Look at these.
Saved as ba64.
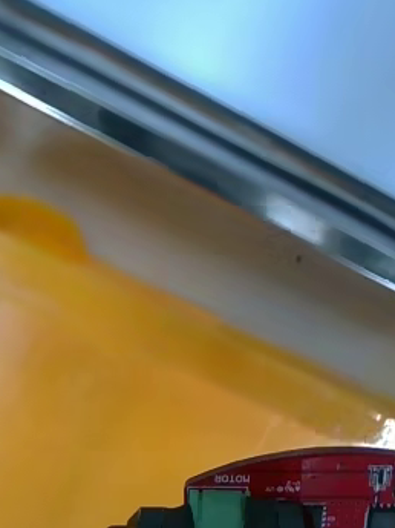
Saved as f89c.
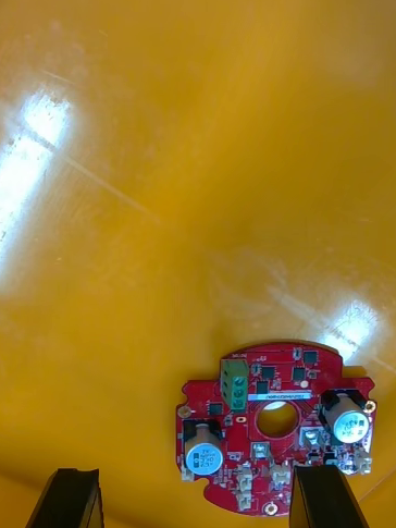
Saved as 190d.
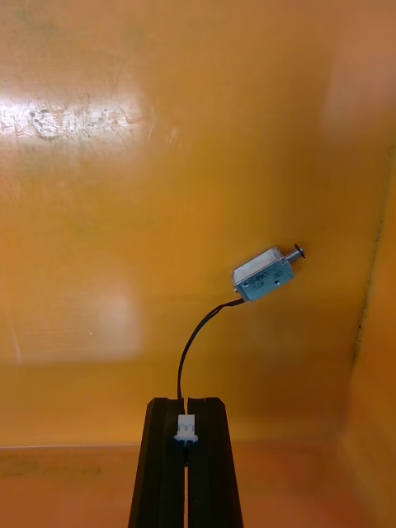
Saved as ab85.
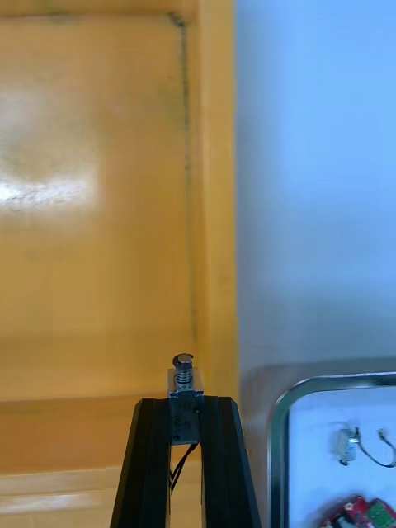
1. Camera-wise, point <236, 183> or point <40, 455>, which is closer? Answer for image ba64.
point <236, 183>
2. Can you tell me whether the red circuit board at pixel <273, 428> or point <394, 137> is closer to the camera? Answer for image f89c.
point <394, 137>
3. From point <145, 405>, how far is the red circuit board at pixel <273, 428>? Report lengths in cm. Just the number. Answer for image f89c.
5.9
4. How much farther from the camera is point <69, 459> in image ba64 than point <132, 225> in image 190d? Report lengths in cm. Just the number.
13.1
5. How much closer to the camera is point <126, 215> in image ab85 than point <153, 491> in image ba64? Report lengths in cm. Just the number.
3.6
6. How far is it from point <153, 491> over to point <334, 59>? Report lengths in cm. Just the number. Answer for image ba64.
19.1
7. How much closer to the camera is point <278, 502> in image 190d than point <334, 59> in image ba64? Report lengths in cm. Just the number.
7.0
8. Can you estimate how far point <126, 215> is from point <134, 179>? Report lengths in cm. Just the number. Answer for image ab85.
2.6
